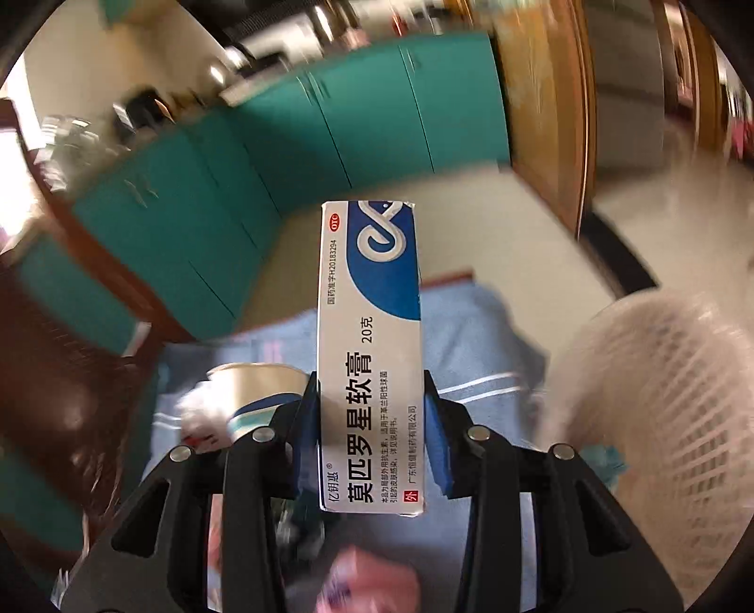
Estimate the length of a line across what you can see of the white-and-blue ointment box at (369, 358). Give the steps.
Real size ≈ 4.0 cm
Edges: (317, 359), (422, 358)
Size in the image = sqrt((422 - 317)^2 + (359 - 358)^2) = 105 px
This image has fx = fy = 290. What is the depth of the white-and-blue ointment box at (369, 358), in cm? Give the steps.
Distance = focal length * real size / size in the image = 290 * 4.0 / 105 = 11.0 cm
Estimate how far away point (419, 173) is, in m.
1.337
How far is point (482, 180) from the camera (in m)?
1.282
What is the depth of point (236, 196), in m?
1.095
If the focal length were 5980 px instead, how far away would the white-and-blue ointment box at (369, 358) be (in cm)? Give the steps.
Distance = focal length * real size / size in the image = 5980 * 4.0 / 105 = 227.8 cm
